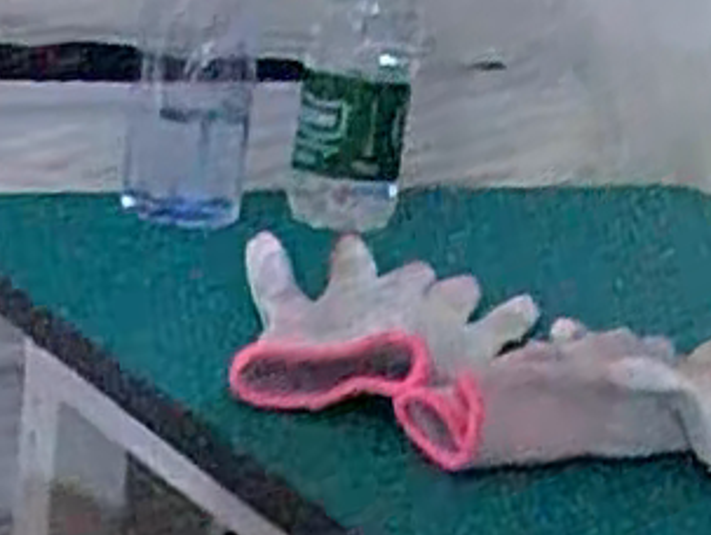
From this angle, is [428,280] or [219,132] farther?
[219,132]

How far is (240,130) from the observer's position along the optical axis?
0.75 meters

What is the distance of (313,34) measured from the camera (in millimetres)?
776

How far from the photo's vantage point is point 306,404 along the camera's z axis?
0.47 meters

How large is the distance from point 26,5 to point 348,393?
35.5cm

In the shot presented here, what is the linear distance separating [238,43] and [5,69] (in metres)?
0.13

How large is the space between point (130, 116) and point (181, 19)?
0.196 feet

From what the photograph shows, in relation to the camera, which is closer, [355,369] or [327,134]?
[355,369]

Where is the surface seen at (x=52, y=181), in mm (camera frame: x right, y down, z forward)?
(-162, -46, 741)

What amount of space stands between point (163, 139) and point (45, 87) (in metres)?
0.07

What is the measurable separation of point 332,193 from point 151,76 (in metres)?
0.13

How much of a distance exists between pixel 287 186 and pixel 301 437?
318 millimetres

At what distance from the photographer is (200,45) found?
77.6 cm

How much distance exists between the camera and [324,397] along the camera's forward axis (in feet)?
1.55

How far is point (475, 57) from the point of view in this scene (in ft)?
3.05

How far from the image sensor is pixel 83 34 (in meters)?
0.75

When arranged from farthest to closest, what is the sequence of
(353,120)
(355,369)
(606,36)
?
(606,36) → (353,120) → (355,369)

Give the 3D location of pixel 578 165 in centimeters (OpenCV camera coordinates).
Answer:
(16.0, -7.3, 100.3)

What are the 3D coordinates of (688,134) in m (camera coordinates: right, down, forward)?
(0.295, -0.118, 1.241)

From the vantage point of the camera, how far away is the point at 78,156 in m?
0.75

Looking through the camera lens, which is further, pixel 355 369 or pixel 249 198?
pixel 249 198

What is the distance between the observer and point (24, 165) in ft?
2.41

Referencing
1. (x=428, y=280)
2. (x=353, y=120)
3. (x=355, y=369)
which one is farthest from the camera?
(x=353, y=120)
